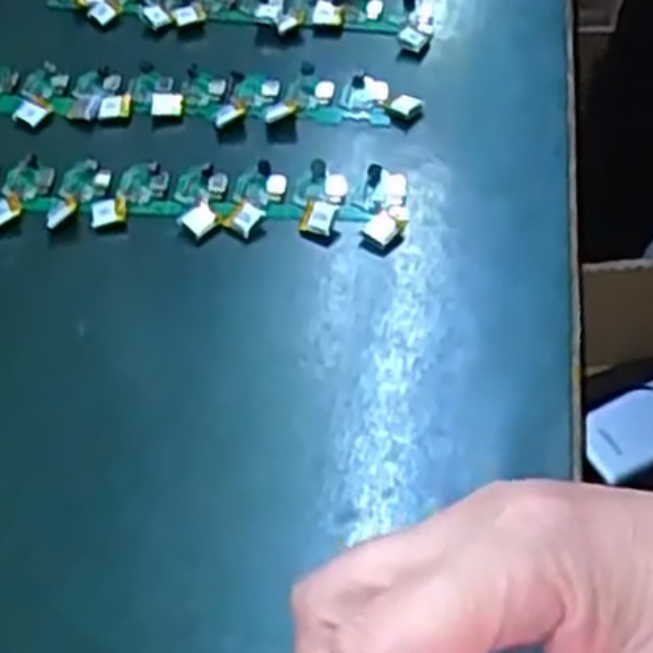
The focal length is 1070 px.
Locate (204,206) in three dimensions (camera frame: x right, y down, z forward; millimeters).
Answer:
(-56, -56, 496)

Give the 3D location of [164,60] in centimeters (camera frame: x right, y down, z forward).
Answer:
(-9.1, -14.9, 59.9)

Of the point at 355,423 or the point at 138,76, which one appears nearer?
the point at 355,423

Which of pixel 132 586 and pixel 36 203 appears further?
pixel 36 203

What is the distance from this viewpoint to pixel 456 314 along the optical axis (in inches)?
17.74

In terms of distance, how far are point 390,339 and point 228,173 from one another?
126mm

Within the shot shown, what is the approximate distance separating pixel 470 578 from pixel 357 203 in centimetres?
29.7

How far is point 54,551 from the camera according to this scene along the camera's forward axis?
391 millimetres

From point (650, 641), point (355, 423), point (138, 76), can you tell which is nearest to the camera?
point (650, 641)

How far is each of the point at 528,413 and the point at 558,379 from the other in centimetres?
2.2

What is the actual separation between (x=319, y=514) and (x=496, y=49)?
0.975 feet

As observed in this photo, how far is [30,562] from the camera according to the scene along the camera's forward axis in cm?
38.8

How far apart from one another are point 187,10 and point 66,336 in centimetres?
23.4

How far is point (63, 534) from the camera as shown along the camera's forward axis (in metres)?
0.394

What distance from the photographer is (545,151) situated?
0.501 meters

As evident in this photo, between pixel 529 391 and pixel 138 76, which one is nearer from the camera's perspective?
pixel 529 391

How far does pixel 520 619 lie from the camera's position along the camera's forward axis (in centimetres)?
22.1

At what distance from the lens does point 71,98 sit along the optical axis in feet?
1.832

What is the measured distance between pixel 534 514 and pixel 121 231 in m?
0.314

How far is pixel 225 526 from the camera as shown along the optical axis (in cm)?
39.0

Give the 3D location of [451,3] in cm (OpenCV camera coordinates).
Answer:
(7.0, -18.1, 60.2)

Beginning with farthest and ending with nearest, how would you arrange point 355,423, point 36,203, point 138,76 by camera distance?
point 138,76
point 36,203
point 355,423

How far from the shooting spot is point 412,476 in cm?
39.9
